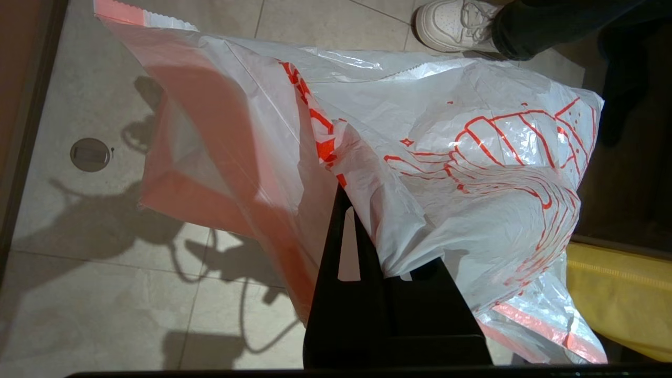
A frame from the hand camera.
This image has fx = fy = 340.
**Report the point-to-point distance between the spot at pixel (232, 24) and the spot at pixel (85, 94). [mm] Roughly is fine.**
about 288 millimeters

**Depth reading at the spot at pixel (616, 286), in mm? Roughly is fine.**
about 678 millimeters

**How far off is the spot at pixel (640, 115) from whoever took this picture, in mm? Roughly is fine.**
about 947 millimeters

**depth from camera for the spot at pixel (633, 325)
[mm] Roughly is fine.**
about 673 millimeters

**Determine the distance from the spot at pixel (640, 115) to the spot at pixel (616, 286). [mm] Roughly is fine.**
about 564 millimeters

